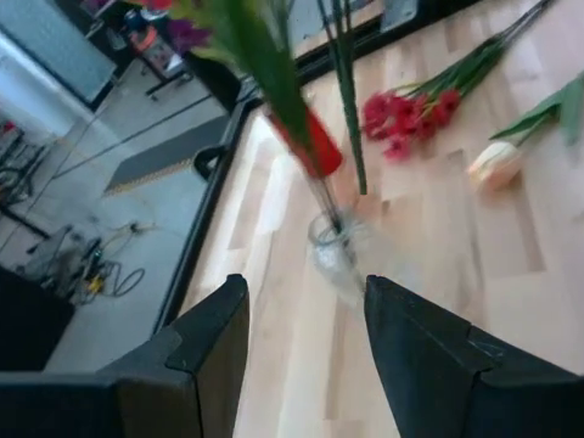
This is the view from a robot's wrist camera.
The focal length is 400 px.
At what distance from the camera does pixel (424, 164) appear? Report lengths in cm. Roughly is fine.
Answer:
43 cm
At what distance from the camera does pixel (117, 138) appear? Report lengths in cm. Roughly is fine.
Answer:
427 cm
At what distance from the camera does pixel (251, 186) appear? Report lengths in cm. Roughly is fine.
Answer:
60 cm
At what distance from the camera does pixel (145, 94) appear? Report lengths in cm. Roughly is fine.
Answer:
470 cm
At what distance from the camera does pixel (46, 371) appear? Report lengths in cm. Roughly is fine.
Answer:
223 cm
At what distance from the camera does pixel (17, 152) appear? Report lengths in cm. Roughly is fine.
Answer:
517 cm
